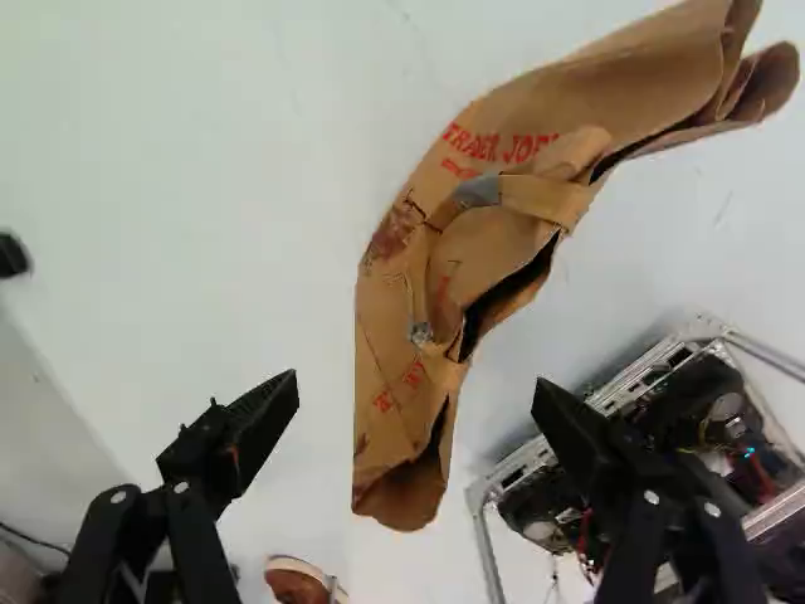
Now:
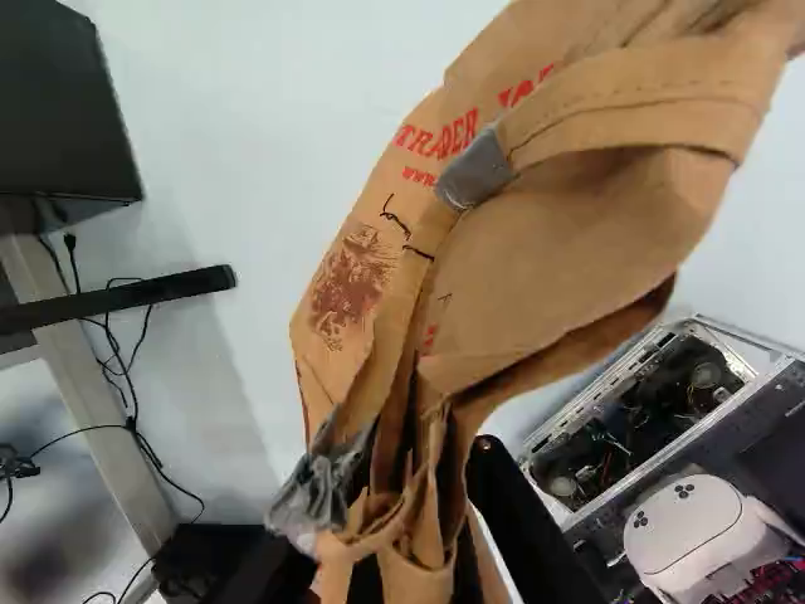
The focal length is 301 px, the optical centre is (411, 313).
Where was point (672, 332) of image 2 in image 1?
[688, 348]
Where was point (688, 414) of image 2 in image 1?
[694, 448]
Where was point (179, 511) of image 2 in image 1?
[38, 561]
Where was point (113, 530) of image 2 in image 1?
out of view
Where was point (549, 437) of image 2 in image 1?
[523, 469]
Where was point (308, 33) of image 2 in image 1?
out of view
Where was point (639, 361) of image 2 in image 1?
[643, 383]
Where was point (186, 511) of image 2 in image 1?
[48, 561]
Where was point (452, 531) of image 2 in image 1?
on the gripper
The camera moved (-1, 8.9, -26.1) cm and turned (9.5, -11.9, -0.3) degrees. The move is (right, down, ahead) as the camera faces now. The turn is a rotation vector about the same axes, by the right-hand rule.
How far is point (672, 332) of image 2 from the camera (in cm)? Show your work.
In image 1: (688, 348)
Lens distortion: small
Without the rotation = (688, 348) rotated by (-9.5, 11.9, 0.3) degrees = (850, 420)
Parallax in x = 850 − 672 = 178 px
Pixels from centre = 850 − 411 = 439 px
Depth = (focal length × move right − pixels from centre × move ahead) ÷ parallax = (301 × (-1) − 439 × (-26.1)) ÷ 178 = (-301 − (-11457.9)) ÷ 178 = 11156.9 ÷ 178 = 62.7 cm
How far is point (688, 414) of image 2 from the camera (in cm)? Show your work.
In image 1: (694, 448)
Lens distortion: too large to triangulate
Depth by eye ≈ 58.8 cm
